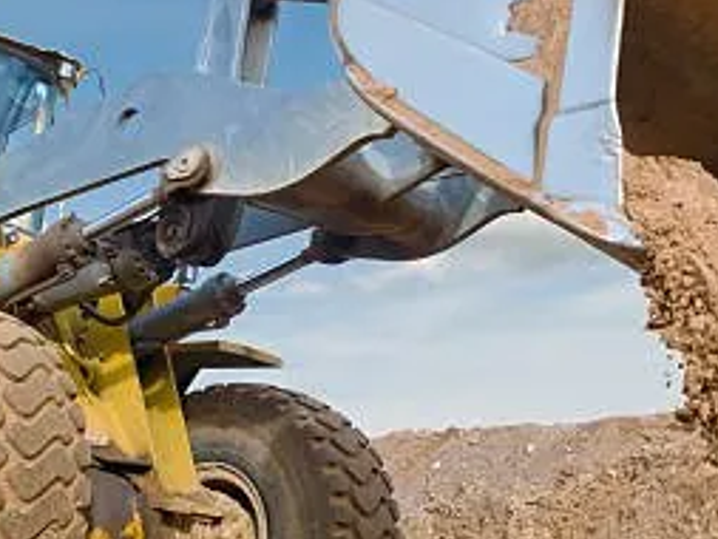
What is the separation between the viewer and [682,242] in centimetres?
355

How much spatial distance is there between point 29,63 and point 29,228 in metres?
0.82

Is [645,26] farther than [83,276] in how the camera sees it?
No

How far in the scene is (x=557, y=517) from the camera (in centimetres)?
1484

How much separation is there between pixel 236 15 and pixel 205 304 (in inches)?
44.7

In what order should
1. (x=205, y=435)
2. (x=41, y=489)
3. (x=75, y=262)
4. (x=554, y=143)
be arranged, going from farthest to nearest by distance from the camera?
1. (x=205, y=435)
2. (x=75, y=262)
3. (x=41, y=489)
4. (x=554, y=143)

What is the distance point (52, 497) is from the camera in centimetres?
427

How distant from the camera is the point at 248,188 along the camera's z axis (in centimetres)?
441

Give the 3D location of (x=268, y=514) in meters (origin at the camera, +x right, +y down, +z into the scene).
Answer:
(-0.36, 0.97, 5.92)

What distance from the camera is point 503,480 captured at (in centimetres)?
1787

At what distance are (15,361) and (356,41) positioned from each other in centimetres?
148

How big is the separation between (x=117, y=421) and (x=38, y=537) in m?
1.34

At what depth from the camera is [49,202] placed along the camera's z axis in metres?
5.13

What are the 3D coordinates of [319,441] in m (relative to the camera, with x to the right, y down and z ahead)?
(-0.16, 0.68, 5.92)

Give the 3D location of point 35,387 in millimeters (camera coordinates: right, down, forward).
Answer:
(-951, 345, 4374)

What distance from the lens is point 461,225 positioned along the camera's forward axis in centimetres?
500

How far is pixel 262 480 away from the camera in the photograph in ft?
19.5

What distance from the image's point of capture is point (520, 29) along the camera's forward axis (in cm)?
368

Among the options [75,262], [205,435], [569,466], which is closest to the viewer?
[75,262]

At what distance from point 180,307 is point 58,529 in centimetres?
157

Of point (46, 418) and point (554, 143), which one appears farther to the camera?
point (46, 418)

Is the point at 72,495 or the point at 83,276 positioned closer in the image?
the point at 72,495

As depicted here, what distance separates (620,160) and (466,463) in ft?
52.5
